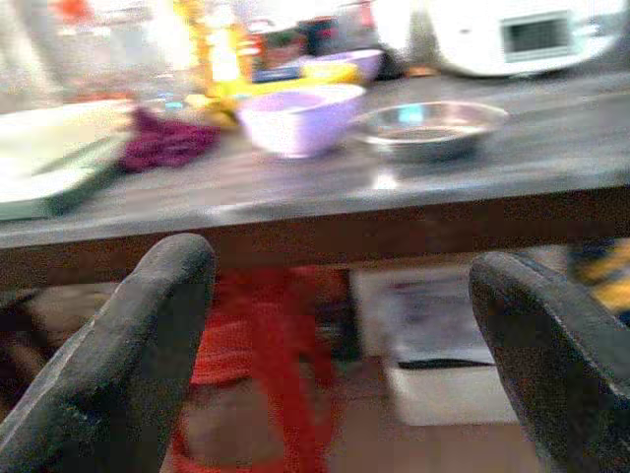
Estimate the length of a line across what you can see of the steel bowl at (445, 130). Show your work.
Real size ≈ 15.8 cm
Opposite edges: (356, 130), (495, 130)
Size in pixels = 495 - 356 = 139 px
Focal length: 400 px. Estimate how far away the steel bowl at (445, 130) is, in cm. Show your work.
Distance from the camera = focal length · real size / size in pixels = 400 · 15.8 / 139 = 45.5 cm
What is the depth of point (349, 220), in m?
0.38
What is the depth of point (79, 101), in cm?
93.0
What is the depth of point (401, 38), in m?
0.82
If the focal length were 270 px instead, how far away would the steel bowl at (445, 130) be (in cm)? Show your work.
Distance from the camera = focal length · real size / size in pixels = 270 · 15.8 / 139 = 30.7 cm
